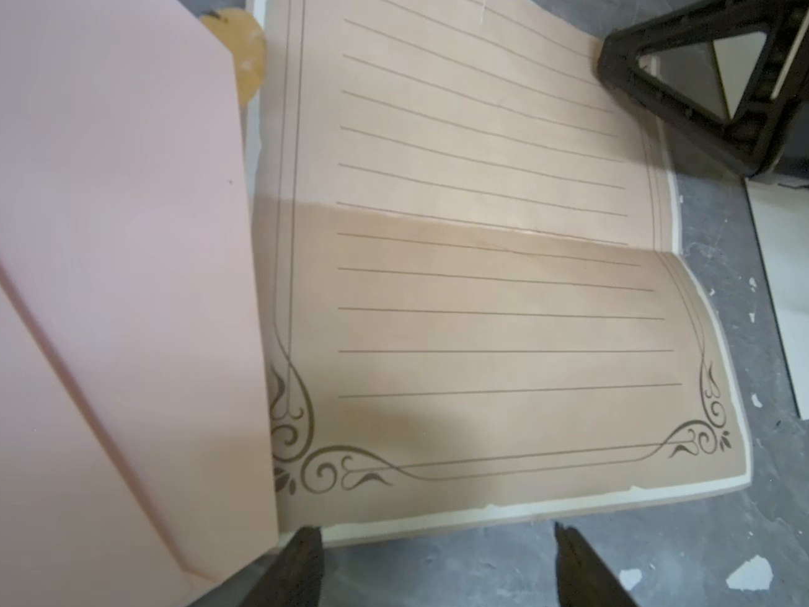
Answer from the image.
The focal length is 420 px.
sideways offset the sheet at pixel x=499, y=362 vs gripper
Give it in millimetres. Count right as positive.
24
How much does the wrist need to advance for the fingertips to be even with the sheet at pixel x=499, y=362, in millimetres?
59
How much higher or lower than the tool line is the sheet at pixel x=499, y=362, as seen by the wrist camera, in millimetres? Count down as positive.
-10
